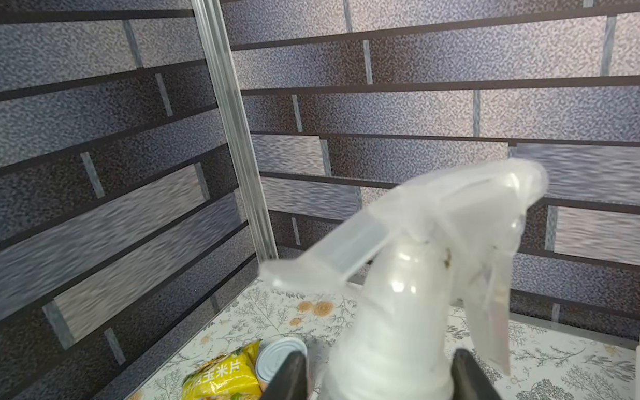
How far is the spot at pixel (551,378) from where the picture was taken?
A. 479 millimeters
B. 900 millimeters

A.

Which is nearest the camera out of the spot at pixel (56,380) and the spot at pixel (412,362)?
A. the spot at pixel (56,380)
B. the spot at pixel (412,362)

B.

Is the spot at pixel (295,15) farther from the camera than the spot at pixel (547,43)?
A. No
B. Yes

B.

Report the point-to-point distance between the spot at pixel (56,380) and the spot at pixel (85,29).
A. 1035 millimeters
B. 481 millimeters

B.

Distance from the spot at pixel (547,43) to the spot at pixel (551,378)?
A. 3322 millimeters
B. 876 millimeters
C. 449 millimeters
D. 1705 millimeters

C.

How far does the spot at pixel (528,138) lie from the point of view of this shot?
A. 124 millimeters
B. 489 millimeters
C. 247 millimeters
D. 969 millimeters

B.

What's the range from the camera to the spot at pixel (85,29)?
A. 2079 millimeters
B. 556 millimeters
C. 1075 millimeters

B.

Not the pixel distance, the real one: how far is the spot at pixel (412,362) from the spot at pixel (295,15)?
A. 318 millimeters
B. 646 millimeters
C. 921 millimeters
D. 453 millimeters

B.

